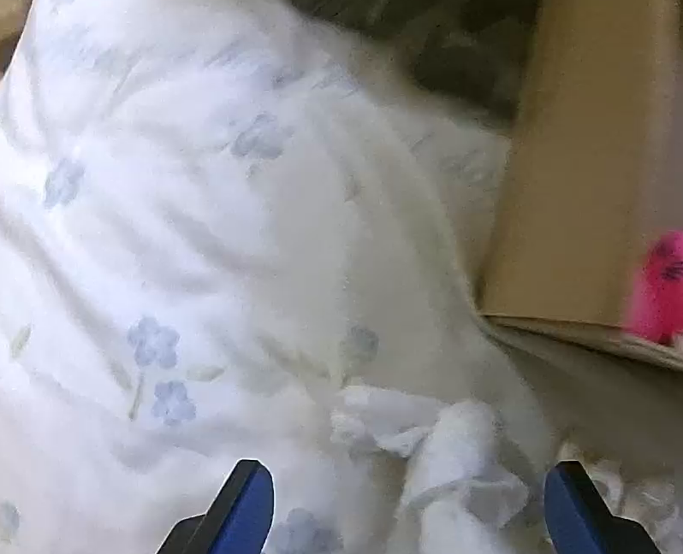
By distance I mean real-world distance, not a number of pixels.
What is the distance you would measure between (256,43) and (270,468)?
152 millimetres

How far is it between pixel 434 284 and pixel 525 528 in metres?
0.08

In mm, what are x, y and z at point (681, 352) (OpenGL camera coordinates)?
(54, -11, -71)

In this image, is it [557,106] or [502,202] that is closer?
[557,106]

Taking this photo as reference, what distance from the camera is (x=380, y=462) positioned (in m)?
0.15

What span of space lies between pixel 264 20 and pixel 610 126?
0.15 m

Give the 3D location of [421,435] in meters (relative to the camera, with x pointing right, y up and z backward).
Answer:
(0.021, -0.042, -0.134)

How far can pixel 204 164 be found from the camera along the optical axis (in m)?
0.17

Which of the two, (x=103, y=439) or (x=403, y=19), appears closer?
(x=103, y=439)

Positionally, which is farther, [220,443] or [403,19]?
[403,19]

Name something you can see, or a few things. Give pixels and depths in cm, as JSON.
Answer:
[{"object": "bed quilt", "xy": [174, 227], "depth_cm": 16.4}, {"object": "cardboard box", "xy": [595, 108], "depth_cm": 9.6}]

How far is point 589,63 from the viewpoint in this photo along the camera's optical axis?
4.10 inches

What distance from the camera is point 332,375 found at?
152mm

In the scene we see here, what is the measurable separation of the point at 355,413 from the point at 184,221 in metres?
0.08

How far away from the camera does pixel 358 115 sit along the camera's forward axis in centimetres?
17.6

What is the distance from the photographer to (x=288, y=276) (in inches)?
6.28

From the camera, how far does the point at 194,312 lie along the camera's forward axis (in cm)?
15.7

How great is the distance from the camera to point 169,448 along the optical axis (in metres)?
0.15
